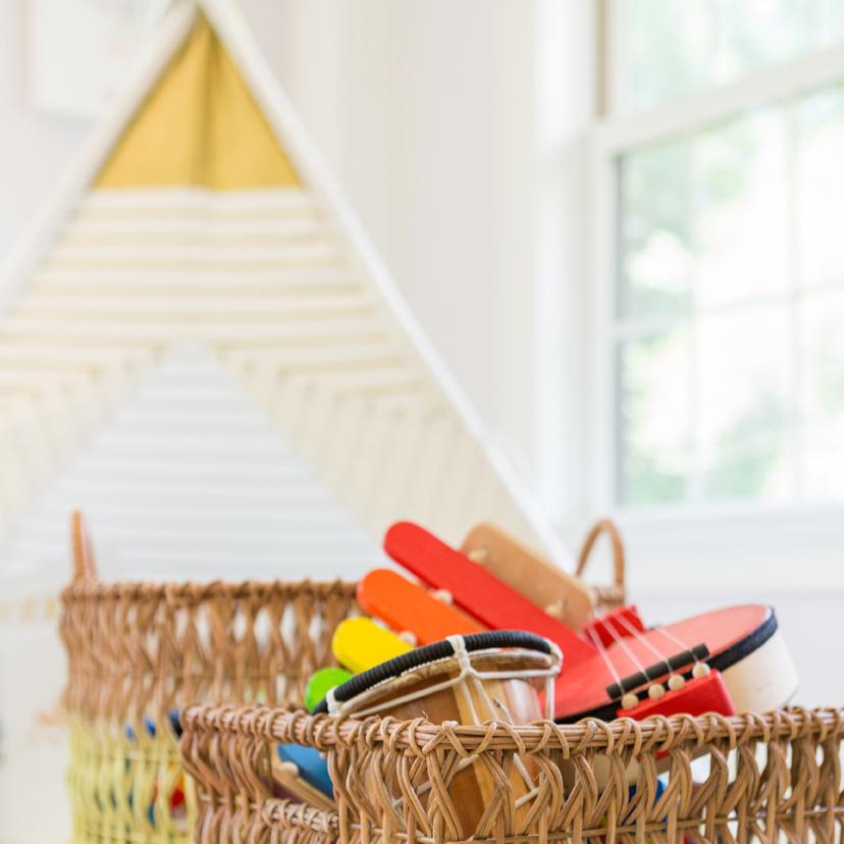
1. Jaw opening for the orange toy piece at column 410, row 608?
About 3cm.
